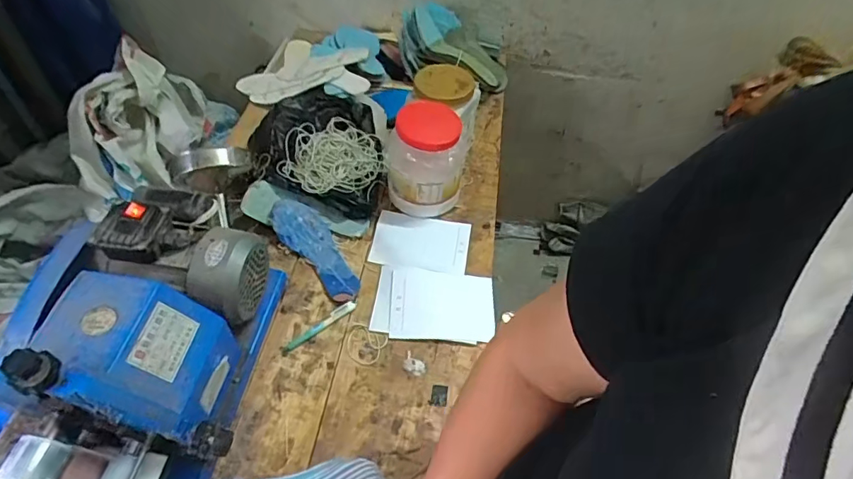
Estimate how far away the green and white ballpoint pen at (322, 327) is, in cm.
81.4
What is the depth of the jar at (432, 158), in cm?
93.8
